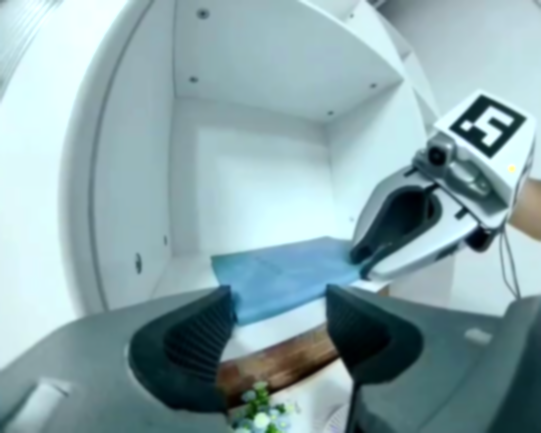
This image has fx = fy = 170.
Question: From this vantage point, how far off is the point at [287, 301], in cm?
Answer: 10.2

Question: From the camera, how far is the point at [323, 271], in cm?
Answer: 12.8

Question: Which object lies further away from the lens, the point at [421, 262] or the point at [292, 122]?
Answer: point at [292, 122]

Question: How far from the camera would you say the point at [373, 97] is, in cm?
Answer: 27.9

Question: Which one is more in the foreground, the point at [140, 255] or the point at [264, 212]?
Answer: point at [140, 255]

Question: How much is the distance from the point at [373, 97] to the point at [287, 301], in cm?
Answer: 41.8

